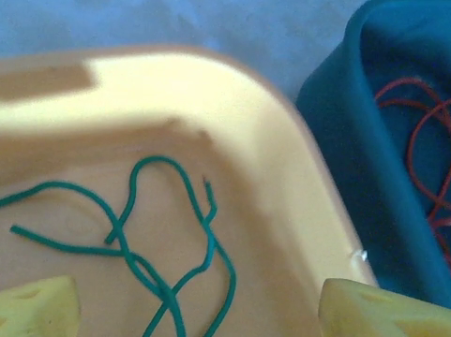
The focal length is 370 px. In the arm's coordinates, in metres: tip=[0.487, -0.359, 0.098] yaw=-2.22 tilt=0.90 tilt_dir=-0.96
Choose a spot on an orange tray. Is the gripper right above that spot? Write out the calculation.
Orange tray: at (184, 74)
Spot straight below the gripper: (136, 302)
Error right in the picture ~ 0.000 m
Error up in the picture ~ 0.079 m
Picture right, in the arm's axes = (cos(yaw), sin(yaw)) = (cos(-2.22), sin(-2.22)) = (-0.605, -0.797)
Picture up, in the arm's axes = (-sin(yaw), cos(yaw)) = (0.797, -0.605)
Move = error right * picture right + error up * picture up = 0.000 * (-0.605, -0.797) + 0.079 * (0.797, -0.605) = (0.063, -0.048) m
Target = tip + move = (0.487, -0.359) + (0.063, -0.048) = (0.550, -0.407) m
Distance to move = sqrt(0.063**2 + (-0.048)**2) = 0.079 m
Lined up (within 0.02 m)? 0.079 >= 0.02, so no
